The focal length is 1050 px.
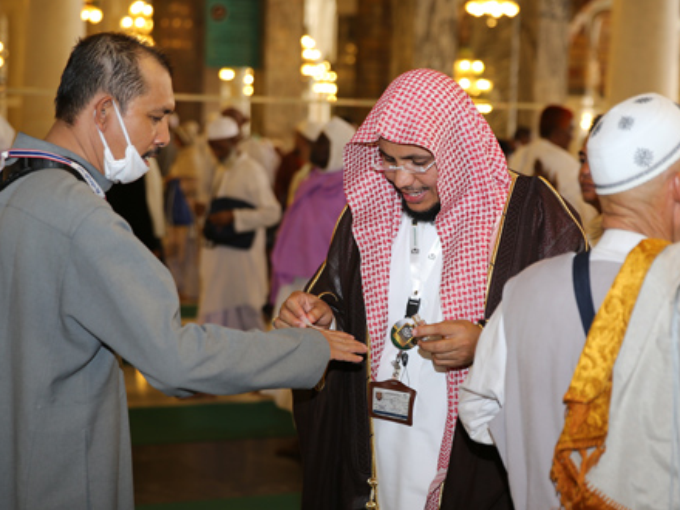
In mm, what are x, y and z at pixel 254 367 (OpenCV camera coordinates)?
(-185, 243, 2286)

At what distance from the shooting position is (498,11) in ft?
43.8

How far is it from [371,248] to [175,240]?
33.9ft

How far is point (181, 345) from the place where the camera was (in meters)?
2.17

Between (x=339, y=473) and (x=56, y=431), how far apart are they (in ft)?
3.25

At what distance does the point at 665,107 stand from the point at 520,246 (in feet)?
2.94

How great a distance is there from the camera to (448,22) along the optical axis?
14.2 metres

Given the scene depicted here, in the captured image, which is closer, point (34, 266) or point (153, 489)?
point (34, 266)

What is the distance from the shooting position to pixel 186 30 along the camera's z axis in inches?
911

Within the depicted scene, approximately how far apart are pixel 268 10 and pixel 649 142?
620 inches

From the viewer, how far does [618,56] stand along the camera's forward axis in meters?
10.2

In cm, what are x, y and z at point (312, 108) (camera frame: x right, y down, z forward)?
(-42, -230, 1669)

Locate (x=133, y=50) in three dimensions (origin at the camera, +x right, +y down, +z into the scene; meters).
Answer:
(-0.46, -0.45, 2.37)

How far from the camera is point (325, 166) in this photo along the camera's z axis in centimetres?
679

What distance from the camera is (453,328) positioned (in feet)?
8.31

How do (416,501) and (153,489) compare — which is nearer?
(416,501)

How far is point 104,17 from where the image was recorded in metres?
20.1

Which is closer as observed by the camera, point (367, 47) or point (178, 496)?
point (178, 496)

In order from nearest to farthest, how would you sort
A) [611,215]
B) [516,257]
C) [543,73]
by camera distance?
1. [611,215]
2. [516,257]
3. [543,73]

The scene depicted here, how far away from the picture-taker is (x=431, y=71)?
2981 mm

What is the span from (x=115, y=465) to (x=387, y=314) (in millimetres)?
915

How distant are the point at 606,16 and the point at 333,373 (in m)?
24.7

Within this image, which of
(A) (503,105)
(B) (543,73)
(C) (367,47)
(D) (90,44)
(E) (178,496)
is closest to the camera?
(D) (90,44)
